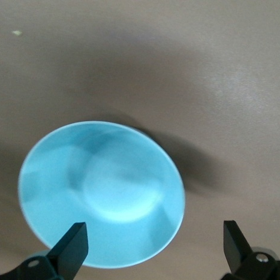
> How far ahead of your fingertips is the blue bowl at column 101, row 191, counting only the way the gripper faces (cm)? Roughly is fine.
5 cm.
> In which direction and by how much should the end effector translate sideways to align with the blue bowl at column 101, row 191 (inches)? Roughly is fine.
Left: 2 in.
